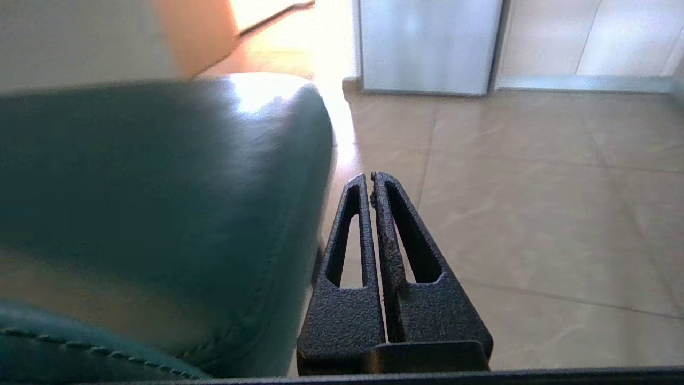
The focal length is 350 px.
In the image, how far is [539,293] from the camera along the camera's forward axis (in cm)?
80.8

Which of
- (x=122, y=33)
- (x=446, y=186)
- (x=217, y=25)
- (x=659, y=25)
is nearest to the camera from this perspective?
(x=122, y=33)

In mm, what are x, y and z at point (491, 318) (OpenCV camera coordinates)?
(330, 280, 766)

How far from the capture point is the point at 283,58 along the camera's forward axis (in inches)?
93.18

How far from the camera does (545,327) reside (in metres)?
0.741

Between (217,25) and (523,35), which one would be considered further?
(217,25)

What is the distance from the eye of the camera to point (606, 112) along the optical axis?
4.751 feet

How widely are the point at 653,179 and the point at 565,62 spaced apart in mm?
720

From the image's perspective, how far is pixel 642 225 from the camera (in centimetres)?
95.4

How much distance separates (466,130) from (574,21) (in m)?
0.672

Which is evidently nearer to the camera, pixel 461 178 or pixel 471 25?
pixel 461 178

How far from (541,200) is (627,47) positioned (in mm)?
972

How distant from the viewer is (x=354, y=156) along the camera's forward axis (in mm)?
1337

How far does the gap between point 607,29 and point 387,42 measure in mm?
930

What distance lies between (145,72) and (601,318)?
3.534ft

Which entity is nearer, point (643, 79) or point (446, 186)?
point (446, 186)

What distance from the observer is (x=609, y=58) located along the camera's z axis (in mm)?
1502

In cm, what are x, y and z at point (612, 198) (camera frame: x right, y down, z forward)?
(82.8, 1.6, 104.9)

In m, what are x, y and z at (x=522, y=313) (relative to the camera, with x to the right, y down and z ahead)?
(0.405, 0.270, 0.772)

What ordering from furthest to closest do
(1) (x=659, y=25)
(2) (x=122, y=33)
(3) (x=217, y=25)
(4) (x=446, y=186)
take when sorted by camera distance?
(3) (x=217, y=25)
(1) (x=659, y=25)
(4) (x=446, y=186)
(2) (x=122, y=33)

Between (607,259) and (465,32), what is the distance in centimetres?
109.7

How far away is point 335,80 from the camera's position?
1963 millimetres

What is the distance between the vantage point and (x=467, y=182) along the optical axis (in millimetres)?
1166
